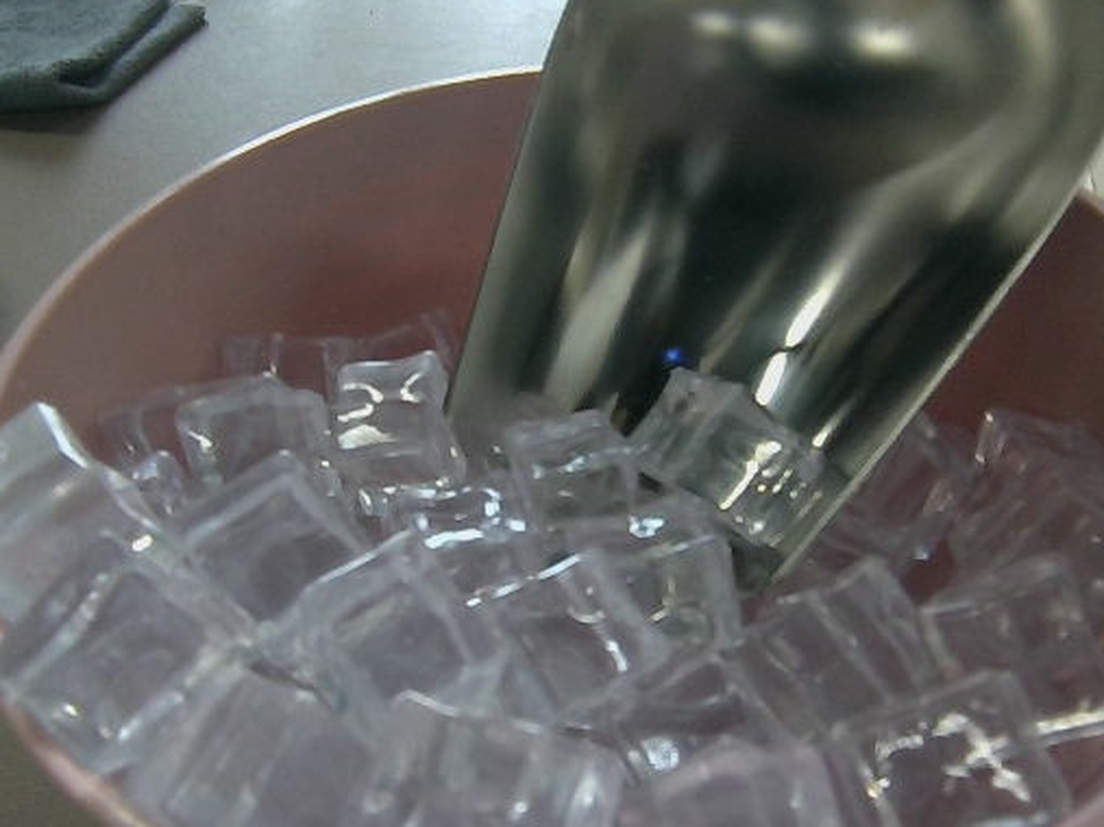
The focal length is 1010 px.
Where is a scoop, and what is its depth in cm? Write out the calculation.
Pixel: (804, 151)
Edge pixels: (545, 66), (1008, 283)
Span in the image = √((1008 − 545)² + (283 − 66)²) = 511 px
Actual span ≈ 9.4 cm
Depth = focal length × actual span / span in the image = 1010 × 9.4 / 511 = 18.6 cm
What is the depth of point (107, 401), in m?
0.190
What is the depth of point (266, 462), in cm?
19.2
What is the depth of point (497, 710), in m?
0.156
